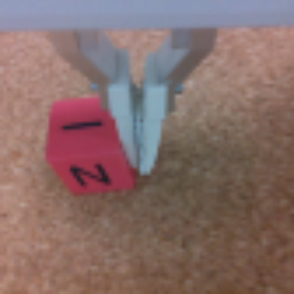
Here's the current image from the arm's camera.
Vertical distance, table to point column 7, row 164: 0.000 m.
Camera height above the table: 0.168 m.
